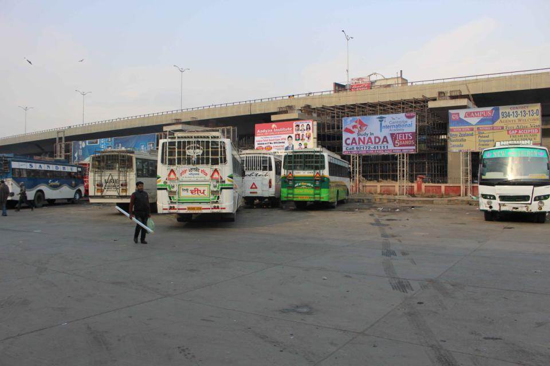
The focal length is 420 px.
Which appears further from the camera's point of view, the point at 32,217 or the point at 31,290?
the point at 32,217

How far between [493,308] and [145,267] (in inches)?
236

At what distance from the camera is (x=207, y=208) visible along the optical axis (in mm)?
14016

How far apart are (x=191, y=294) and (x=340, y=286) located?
237cm

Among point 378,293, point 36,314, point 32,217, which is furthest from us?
point 32,217

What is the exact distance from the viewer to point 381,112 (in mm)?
39719

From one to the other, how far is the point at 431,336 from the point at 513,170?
1354cm

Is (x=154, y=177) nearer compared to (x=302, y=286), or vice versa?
(x=302, y=286)

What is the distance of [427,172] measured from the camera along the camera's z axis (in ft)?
130

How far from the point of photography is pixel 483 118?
92.5 feet

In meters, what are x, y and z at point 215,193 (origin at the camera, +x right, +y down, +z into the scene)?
(-1.97, 0.35, 14.06)

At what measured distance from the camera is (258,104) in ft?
162

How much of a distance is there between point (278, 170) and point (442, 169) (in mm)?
21236

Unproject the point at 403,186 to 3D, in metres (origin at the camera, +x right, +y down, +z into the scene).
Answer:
(9.76, 0.28, 32.34)

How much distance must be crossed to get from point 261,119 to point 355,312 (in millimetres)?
48182

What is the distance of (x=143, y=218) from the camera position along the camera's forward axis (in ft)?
37.6

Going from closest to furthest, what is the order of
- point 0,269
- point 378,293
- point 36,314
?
point 36,314 → point 378,293 → point 0,269

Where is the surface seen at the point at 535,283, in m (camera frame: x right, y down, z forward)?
(4.26, 1.64, 6.93)

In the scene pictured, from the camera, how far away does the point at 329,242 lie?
454 inches

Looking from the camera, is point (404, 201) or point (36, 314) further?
point (404, 201)

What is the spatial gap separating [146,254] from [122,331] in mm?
5053

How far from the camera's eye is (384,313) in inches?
215

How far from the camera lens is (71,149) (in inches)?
2313
